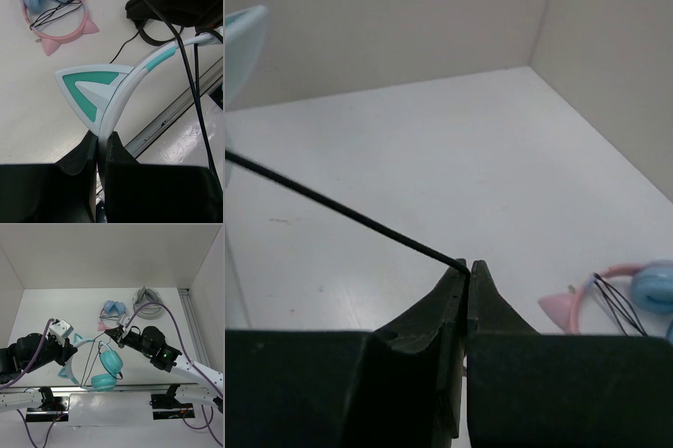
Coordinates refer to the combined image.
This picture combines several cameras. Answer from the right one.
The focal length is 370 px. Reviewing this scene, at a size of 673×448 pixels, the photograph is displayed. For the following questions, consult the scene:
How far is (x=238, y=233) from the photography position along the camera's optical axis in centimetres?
51.2

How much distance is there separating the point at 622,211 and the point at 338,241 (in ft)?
1.54

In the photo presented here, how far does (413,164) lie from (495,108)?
0.25 metres

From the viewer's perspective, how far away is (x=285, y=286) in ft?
1.55

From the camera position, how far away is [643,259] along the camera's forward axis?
0.56 meters

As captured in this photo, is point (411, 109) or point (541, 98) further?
point (541, 98)

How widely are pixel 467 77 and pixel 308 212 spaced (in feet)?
1.57

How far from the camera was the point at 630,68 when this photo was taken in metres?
0.64

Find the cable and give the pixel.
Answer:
(319, 199)

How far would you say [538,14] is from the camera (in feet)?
2.59

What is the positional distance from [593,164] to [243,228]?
0.59 meters

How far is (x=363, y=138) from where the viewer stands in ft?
2.14

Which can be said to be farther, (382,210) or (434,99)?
(434,99)

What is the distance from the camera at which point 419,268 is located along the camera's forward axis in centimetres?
50.6

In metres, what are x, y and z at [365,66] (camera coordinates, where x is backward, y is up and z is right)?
(-0.704, 0.299, -0.157)

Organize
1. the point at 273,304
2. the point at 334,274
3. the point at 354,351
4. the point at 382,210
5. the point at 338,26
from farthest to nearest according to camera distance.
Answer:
the point at 338,26 → the point at 382,210 → the point at 334,274 → the point at 273,304 → the point at 354,351

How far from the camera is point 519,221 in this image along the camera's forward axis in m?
0.58

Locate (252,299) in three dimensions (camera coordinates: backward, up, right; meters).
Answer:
(-0.459, -0.090, -0.234)
